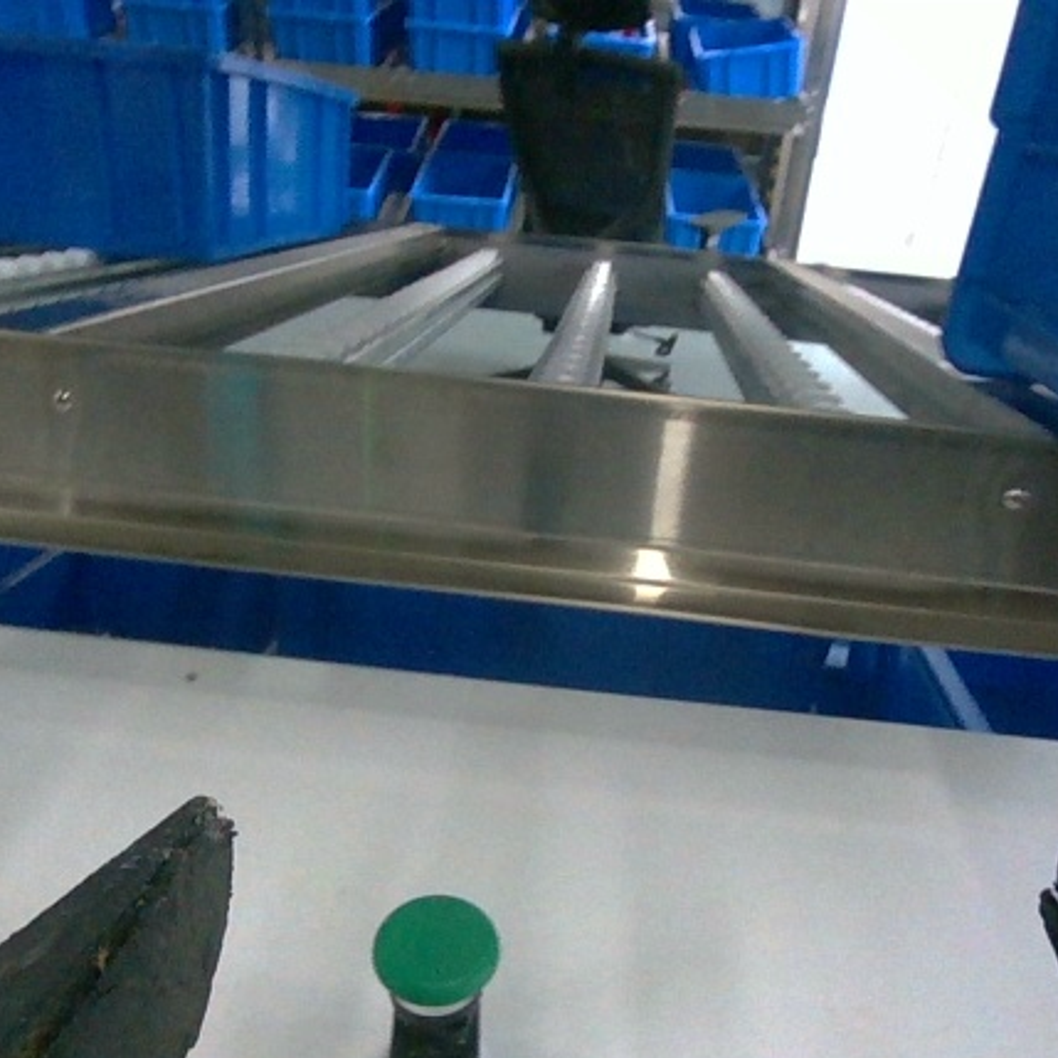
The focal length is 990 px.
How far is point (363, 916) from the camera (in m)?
0.39
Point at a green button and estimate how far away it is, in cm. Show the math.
Location: (437, 948)
Endpoints: (373, 950), (499, 950)
Apparent size = 499 - 373 = 126 px
Actual size ~ 3.7 cm
Distance = focal length * actual size / apparent size = 990 * 3.7 / 126 = 29.1 cm
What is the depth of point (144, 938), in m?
0.08
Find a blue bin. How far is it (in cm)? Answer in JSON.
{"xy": [107, 146], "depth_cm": 84.3}
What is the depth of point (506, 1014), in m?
0.36
